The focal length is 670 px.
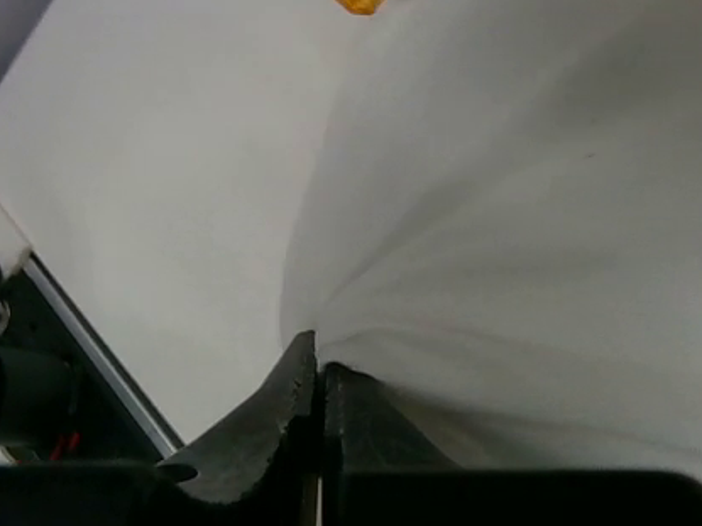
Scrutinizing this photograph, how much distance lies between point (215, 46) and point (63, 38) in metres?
0.163

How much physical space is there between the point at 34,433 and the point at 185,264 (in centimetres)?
13.7

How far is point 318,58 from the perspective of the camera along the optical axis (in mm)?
407

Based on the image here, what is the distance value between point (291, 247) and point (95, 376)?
161mm

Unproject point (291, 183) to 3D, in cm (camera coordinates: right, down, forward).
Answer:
(-3.5, -4.7, 39.8)

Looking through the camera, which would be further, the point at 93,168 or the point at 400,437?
the point at 93,168

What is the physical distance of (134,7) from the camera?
49.9cm

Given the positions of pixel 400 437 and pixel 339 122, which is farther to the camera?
pixel 339 122

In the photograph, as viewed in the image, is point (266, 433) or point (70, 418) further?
point (70, 418)

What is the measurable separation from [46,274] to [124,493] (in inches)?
19.37

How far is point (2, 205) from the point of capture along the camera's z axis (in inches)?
20.52

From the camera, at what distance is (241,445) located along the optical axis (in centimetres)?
8.5

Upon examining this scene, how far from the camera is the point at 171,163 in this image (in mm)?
448

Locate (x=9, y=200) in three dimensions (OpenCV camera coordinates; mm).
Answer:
(-268, -49, 520)

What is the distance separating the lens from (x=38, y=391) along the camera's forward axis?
1.315 ft

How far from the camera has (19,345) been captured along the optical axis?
469 millimetres

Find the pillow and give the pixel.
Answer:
(603, 190)

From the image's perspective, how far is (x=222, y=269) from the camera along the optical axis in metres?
0.411
